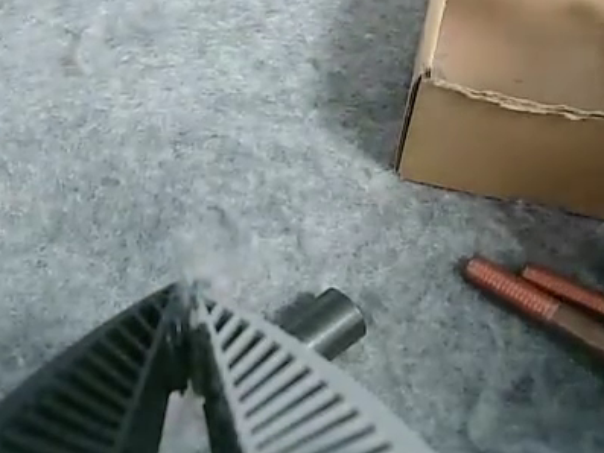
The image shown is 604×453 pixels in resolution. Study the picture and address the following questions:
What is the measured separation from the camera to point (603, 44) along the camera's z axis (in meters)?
0.282

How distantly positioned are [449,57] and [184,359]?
19.4cm

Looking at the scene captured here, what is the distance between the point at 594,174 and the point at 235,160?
0.113 meters

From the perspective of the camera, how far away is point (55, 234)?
220mm

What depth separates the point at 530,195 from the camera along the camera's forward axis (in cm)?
23.0

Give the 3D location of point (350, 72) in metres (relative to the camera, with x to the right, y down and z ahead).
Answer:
(0.019, -0.060, 0.267)

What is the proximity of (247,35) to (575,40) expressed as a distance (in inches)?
5.12

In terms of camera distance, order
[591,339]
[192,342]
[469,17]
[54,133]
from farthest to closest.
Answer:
[469,17]
[54,133]
[591,339]
[192,342]

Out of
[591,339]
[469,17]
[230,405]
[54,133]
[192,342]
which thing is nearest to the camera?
[230,405]

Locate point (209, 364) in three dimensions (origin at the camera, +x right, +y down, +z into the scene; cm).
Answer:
(-1.5, 2.2, 10.8)

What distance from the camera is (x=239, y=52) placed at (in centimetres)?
27.2

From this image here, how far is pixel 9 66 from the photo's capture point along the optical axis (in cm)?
26.5

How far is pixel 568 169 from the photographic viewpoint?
0.216 meters

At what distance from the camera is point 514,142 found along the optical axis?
211mm

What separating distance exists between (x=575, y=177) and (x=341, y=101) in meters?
0.085

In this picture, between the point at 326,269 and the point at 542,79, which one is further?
the point at 542,79

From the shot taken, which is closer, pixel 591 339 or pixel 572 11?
pixel 591 339

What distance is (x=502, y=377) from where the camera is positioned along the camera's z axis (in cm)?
19.9

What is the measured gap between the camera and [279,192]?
0.763 ft

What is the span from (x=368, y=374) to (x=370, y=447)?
110 mm

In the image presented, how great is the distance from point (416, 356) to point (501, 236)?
5.1cm

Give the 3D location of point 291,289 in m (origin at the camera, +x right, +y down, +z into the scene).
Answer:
(-0.003, 0.019, 0.212)

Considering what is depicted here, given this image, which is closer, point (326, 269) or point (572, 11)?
point (326, 269)
